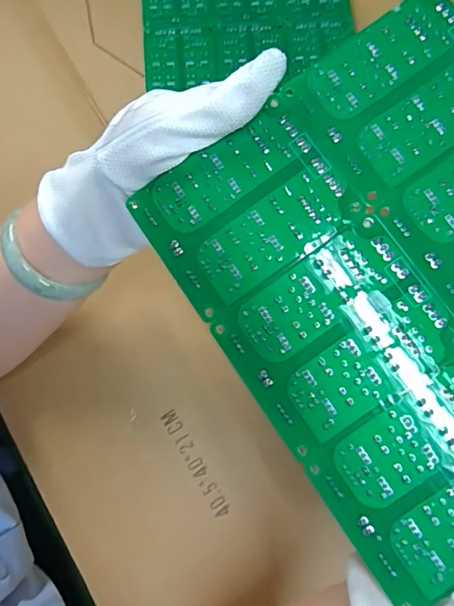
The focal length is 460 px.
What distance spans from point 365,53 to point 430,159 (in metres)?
0.06

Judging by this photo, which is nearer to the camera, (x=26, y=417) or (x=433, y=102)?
(x=433, y=102)

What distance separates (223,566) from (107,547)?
0.09 metres

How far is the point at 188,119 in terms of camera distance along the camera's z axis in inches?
7.59

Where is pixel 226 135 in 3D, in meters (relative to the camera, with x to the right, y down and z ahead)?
(0.000, -0.077, 0.206)

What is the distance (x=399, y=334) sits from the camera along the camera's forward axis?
0.20 meters

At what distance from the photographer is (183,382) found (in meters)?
0.40

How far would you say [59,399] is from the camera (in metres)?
0.40

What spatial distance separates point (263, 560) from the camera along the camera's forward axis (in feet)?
1.23

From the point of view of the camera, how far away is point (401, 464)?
19.7 centimetres

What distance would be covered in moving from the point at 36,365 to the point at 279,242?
10.92 inches

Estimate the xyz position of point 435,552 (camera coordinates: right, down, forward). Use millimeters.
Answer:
(83, 97, 194)

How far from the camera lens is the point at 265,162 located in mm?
205

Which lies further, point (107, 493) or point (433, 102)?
point (107, 493)

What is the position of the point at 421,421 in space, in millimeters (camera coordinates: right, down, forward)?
(80, 48, 196)

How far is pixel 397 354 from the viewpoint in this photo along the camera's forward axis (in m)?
0.20

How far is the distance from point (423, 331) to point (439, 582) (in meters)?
0.10

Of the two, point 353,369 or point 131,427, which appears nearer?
point 353,369

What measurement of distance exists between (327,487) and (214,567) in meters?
0.22

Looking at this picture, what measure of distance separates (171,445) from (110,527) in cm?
7.3

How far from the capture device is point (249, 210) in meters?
0.21
